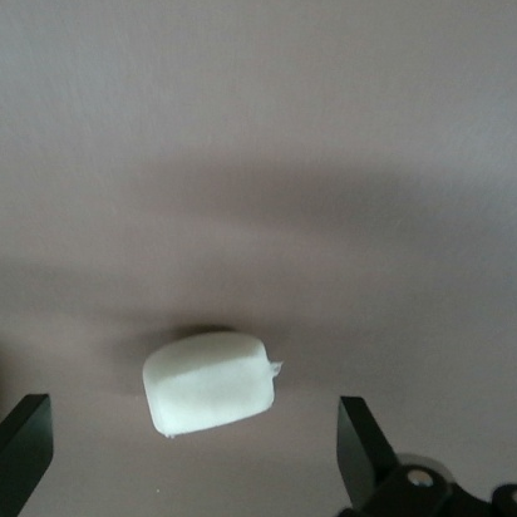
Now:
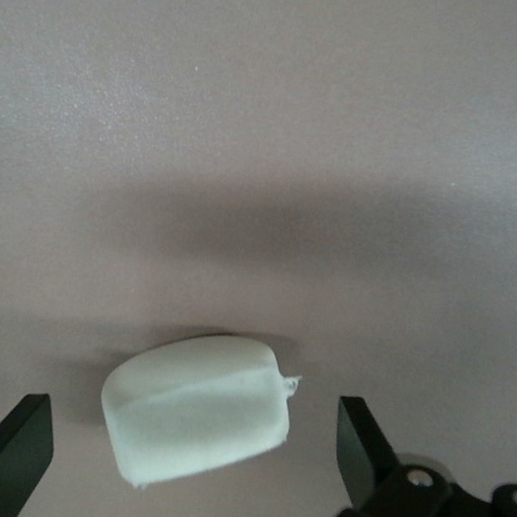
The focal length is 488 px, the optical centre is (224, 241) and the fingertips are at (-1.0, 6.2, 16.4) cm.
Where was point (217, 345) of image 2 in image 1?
[224, 339]
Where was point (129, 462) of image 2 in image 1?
[163, 420]
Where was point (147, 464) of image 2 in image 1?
[175, 422]
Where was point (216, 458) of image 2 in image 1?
[223, 417]
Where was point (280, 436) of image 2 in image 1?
[267, 403]
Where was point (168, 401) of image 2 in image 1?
[189, 378]
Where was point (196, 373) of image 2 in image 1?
[208, 359]
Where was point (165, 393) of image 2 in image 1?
[187, 373]
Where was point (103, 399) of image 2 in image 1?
[144, 376]
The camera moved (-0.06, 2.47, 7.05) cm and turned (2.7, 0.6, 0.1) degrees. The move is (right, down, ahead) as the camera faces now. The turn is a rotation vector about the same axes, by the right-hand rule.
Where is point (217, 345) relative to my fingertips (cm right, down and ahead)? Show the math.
Same point in image 1: (224, 339)
Lens distortion: small
Without the rotation = (224, 339) rotated by (-2.7, -0.6, -0.1) degrees = (219, 363)
Disparity in y = 363 − 345 = 18 px
Pixels from centre = 363 − 241 = 122 px
Depth = (focal length × move down − pixels from centre × move ahead) ÷ disparity = (488 × 2.47 − 122 × 7.05) ÷ 18 = (1205.36 − 860.1) ÷ 18 = 345.26 ÷ 18 = 19.2 cm
Right of the camera = (x − centre x) × depth ÷ focal length = (217 − 224) × 19.2 ÷ 488 = -0.3 cm
Down from the camera = (y − centre y) × depth ÷ focal length = (345 − 241) × 19.2 ÷ 488 = 4.1 cm
From the fingertips = (right, down, depth) − fingertips = (-0.3, 4.1, 19.2) − (-1.0, 6.2, 16.4) = (0.7, -2.1, 2.8) cm
Between the fingers? no
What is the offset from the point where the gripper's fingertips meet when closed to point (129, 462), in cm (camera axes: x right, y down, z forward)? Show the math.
Same point in image 1: (163, 420)
Lens distortion: small
Without the rotation = (163, 420) rotated by (-2.7, -0.6, -0.1) degrees = (157, 447)
Disparity in x = 157 − 129 = 28 px
Pixels from centre = 157 − 224 = -67 px
Depth = (focal length × move right − pixels from centre × move ahead) ÷ disparity = (488 × (-0.06) − (-67) × 7.05) ÷ 28 = (-29.28 − (-472.35)) ÷ 28 = 443.07 ÷ 28 = 15.8 cm
Right of the camera = (x − centre x) × depth ÷ focal length = (129 − 224) × 15.8 ÷ 488 = -3.1 cm
Down from the camera = (y − centre y) × depth ÷ focal length = (462 − 241) × 15.8 ÷ 488 = 7.2 cm
From the fingertips = (right, down, depth) − fingertips = (-3.1, 7.2, 15.8) − (-1.0, 6.2, 16.4) = (-2.1, 1.0, -0.6) cm
Between the fingers? maybe
